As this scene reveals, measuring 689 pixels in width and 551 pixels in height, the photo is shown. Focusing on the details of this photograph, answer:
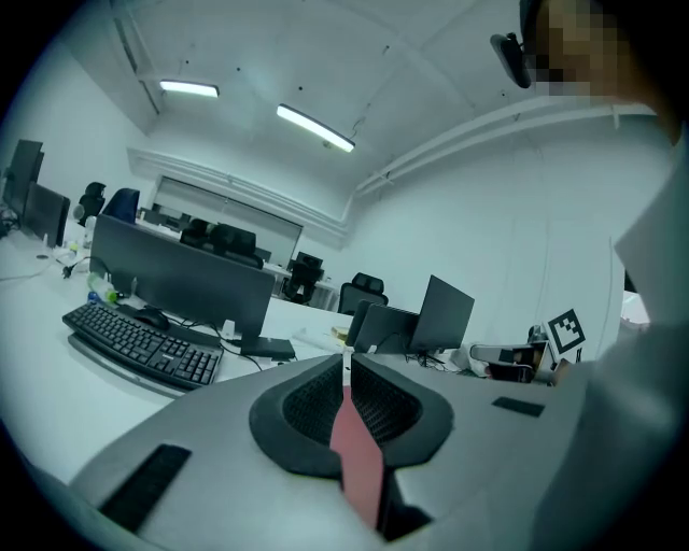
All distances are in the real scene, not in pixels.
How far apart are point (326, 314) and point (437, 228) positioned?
1.542 m

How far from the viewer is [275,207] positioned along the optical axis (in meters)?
3.051

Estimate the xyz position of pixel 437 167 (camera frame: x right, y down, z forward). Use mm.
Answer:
(1300, -1537, 1897)

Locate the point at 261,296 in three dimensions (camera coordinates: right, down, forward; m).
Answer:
(-0.292, 0.076, 0.514)

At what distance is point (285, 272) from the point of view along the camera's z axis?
9.260ft

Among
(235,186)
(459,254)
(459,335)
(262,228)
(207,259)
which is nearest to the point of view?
(207,259)

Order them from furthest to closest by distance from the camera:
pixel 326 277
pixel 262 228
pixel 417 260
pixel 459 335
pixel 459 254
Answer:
pixel 326 277 → pixel 262 228 → pixel 417 260 → pixel 459 254 → pixel 459 335

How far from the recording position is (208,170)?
204.6 centimetres

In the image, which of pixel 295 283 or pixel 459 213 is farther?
pixel 295 283

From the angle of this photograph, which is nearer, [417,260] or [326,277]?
[417,260]

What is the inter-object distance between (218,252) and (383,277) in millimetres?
1967

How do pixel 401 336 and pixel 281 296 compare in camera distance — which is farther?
pixel 281 296

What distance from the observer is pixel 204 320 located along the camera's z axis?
43.9 centimetres

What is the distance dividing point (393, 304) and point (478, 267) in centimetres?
105.4

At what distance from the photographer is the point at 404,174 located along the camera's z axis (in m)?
2.586

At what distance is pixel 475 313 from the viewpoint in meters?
1.102

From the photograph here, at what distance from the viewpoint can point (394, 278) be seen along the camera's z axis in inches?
82.16

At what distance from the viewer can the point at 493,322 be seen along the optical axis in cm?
95.4

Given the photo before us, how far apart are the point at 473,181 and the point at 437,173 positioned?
64.8 centimetres

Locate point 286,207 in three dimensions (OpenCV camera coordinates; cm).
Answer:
(-124.9, -141.0, 313.6)

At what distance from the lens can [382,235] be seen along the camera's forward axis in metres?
2.626

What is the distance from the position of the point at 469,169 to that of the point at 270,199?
3.339 meters

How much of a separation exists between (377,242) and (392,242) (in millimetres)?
390
